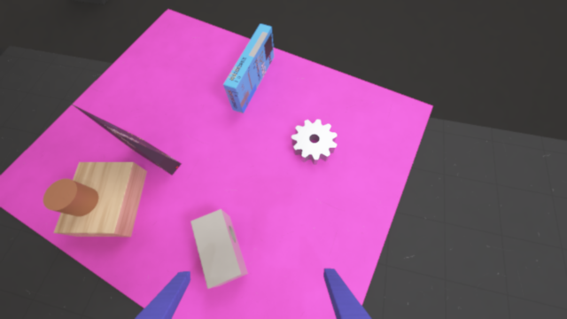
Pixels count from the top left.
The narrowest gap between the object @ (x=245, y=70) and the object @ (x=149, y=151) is 98 millimeters.
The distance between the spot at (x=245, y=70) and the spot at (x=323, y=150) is 135 millimeters.
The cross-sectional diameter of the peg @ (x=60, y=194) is 32 millimeters.
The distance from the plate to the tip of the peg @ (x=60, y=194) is 30 millimeters.
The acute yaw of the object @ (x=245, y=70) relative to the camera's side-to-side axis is 68°.
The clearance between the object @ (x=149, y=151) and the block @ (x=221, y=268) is 78 millimeters.
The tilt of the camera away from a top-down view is 24°.
